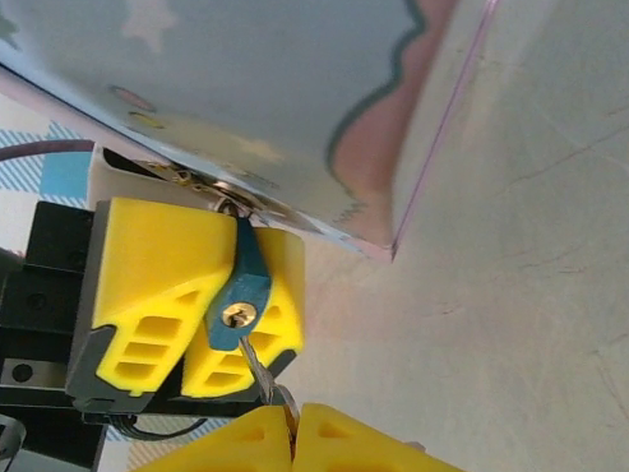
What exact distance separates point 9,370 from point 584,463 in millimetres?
175

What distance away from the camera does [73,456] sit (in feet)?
0.775

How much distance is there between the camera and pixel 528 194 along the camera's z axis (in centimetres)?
17.9

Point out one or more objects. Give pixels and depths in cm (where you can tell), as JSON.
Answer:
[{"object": "small dark-blue padlock", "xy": [244, 286], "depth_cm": 11.4}, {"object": "thin silvery key", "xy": [260, 365]}]

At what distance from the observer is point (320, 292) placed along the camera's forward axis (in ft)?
1.374

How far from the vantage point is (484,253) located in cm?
20.1

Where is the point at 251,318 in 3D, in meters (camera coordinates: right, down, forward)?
(-0.015, 0.020, 0.120)

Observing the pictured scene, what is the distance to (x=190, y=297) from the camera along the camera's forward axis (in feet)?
0.387

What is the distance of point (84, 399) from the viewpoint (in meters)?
0.145

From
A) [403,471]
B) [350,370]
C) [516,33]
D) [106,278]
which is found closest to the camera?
[403,471]

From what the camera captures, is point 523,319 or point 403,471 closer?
point 403,471

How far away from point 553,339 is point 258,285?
0.328ft

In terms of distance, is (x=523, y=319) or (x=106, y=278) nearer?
(x=106, y=278)

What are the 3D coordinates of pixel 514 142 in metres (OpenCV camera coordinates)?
(0.074, -0.035, 0.191)

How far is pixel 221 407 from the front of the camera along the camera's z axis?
0.174 metres

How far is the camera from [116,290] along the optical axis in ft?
0.379

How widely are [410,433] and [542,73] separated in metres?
0.165
